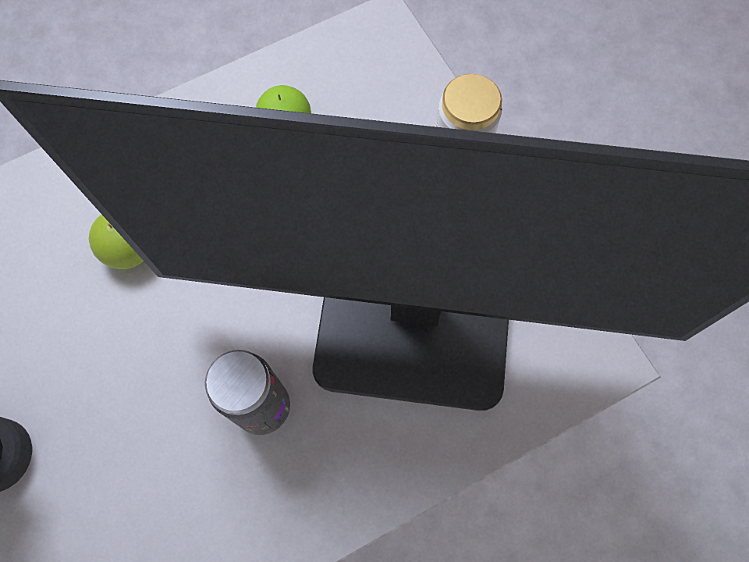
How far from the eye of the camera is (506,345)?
82.1 cm

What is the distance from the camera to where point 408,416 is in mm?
804

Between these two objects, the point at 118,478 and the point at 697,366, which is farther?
the point at 697,366

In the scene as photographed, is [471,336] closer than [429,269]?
No

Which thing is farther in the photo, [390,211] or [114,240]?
[114,240]

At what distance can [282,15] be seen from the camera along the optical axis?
1.88 metres

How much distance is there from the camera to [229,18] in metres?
1.88

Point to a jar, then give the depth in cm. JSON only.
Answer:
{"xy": [247, 392], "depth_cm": 66.5}

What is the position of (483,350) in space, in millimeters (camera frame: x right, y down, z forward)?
(126, 80, 818)

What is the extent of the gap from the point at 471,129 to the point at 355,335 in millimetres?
268

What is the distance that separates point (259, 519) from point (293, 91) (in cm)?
50.5

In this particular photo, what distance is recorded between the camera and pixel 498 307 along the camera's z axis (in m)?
0.70

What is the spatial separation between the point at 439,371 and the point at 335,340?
12.5cm

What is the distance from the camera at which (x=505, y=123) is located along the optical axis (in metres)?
1.76

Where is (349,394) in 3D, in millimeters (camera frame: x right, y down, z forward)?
(-28, 130, 813)

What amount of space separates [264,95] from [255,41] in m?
1.06

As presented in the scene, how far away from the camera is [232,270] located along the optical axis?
0.70m

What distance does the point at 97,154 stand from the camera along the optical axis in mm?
497
